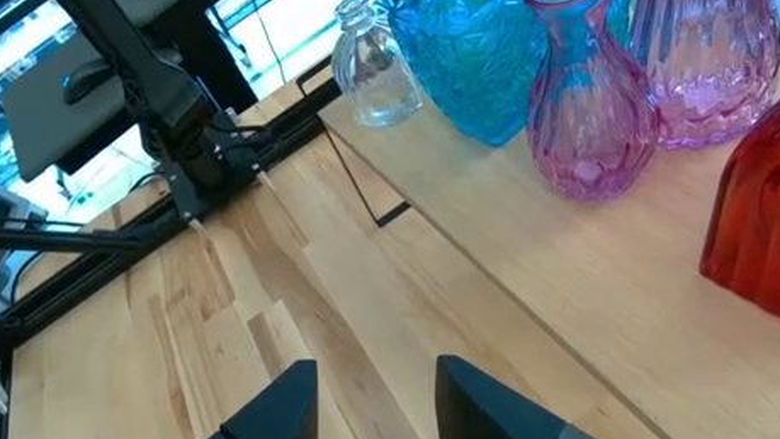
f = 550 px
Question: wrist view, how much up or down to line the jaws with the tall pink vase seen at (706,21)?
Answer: 81 millimeters up.

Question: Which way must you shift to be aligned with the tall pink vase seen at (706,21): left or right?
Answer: Right.

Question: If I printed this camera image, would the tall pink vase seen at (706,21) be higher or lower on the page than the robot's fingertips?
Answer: Higher.

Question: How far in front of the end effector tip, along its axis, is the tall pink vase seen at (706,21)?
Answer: 174 millimeters.

